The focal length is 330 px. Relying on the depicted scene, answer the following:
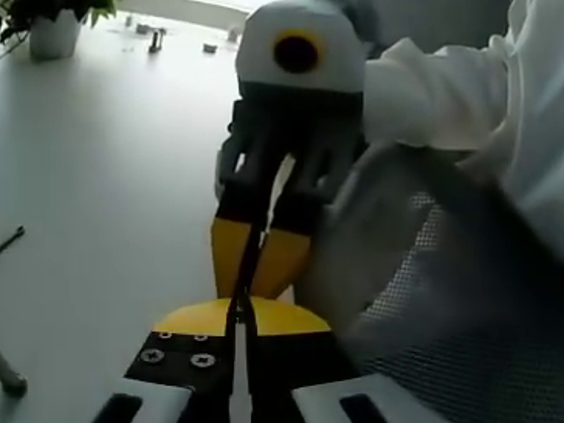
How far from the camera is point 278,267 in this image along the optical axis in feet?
0.497

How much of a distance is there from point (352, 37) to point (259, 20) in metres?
0.050

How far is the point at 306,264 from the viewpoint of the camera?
0.156 metres

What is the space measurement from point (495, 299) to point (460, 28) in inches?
107.43

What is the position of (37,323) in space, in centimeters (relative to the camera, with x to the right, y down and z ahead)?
(-16.7, 8.9, 17.7)

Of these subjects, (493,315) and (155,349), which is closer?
(155,349)

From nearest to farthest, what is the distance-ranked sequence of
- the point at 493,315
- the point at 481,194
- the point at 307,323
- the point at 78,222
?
the point at 307,323
the point at 493,315
the point at 481,194
the point at 78,222

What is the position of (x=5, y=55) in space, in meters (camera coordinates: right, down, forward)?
(-0.669, -0.358, 0.515)

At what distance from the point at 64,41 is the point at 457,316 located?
85.7cm

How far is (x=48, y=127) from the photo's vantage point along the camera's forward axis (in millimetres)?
362

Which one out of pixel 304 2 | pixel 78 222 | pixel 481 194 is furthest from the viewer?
pixel 78 222

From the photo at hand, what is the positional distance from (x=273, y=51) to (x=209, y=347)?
0.474ft

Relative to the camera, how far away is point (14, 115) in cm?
35.3

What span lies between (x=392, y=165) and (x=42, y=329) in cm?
32.0

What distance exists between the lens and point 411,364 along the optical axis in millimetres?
207

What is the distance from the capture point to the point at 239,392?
7.94 inches

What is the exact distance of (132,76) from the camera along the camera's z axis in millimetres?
617

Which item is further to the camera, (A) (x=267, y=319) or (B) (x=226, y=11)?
(B) (x=226, y=11)

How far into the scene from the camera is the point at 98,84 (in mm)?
533

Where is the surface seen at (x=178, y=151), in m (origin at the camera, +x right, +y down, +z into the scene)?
(-0.141, -0.082, 0.430)

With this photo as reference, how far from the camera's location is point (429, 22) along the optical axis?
6.699 ft

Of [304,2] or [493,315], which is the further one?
[493,315]

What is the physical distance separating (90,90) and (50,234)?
0.385 meters
